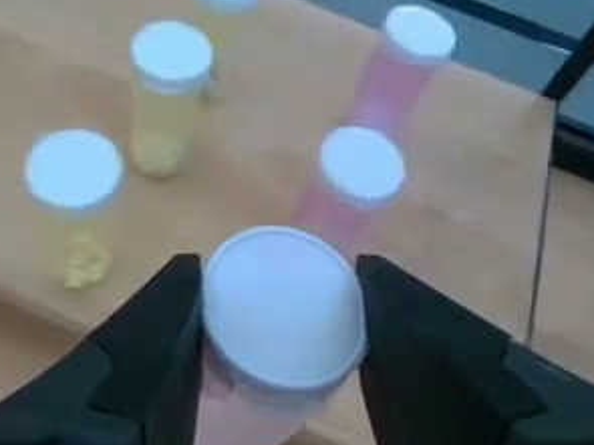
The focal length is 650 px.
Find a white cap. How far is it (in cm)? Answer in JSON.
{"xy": [75, 160], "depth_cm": 17.9}
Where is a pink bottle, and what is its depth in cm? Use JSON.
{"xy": [415, 47], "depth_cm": 23.8}
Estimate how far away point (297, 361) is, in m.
0.090
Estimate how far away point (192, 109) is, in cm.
22.6
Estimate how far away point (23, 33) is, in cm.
28.6
